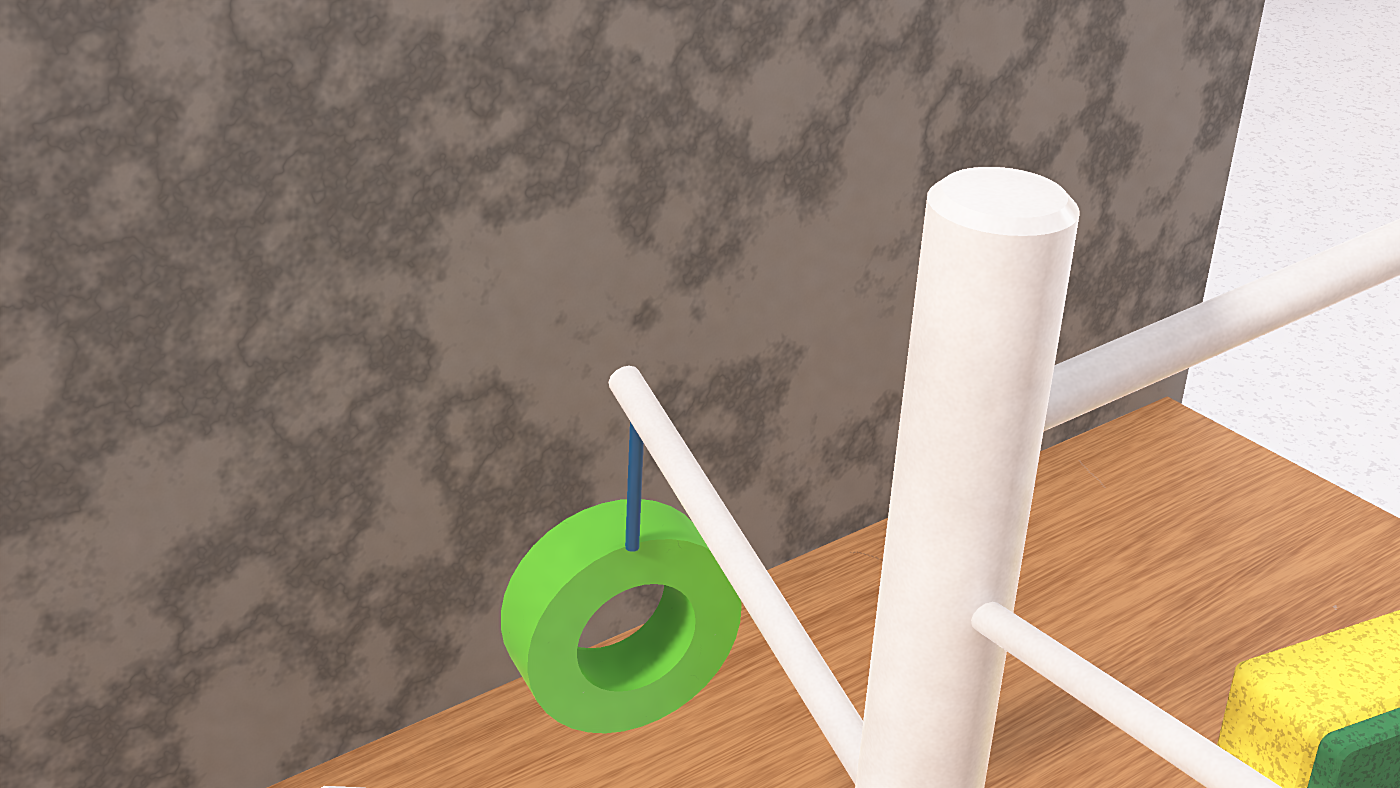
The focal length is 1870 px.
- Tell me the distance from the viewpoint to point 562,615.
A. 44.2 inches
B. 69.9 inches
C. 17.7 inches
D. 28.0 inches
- C
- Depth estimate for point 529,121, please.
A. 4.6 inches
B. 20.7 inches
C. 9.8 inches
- B
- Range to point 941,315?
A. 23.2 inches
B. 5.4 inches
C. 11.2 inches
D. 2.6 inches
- C
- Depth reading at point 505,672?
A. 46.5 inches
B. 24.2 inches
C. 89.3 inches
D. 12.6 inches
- B
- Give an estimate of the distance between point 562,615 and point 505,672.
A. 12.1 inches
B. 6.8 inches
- B
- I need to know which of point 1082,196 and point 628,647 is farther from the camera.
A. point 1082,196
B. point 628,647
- A
